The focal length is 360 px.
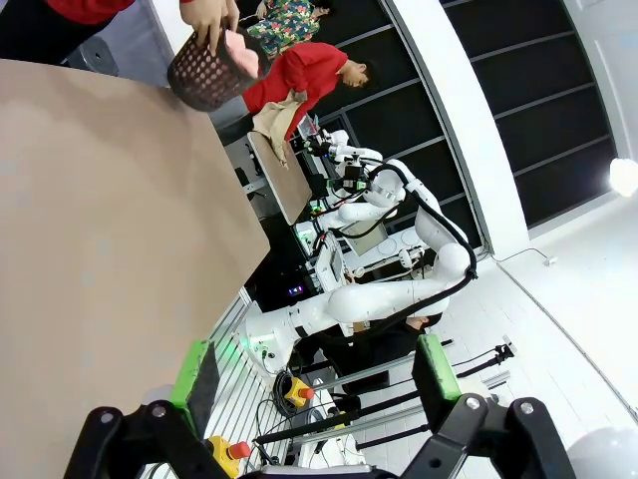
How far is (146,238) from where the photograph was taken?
60.8 cm

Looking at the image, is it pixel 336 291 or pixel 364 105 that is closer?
pixel 336 291

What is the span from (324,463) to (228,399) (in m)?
0.525

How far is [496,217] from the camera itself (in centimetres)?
426.5

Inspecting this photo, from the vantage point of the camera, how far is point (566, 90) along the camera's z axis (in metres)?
3.589

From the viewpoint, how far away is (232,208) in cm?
105.3

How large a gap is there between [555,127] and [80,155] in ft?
16.249

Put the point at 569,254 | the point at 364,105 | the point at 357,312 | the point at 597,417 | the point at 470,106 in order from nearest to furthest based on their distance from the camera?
1. the point at 357,312
2. the point at 597,417
3. the point at 569,254
4. the point at 470,106
5. the point at 364,105

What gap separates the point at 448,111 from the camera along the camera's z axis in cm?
393.9

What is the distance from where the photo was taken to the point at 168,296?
2.004 feet

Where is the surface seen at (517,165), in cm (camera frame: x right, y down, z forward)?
(253.0, -101.1, 402.9)

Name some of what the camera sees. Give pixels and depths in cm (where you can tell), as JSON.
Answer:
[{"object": "basket", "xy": [204, 73], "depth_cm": 79.0}, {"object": "towel", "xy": [241, 55]}]

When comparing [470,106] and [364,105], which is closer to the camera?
[470,106]

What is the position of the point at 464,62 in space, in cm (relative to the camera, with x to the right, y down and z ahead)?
(174.9, -218.7, 371.2)

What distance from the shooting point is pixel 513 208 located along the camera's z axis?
418.9 centimetres

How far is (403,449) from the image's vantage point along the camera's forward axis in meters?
2.180

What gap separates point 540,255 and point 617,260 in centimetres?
105.8

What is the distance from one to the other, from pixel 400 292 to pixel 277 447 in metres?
0.589
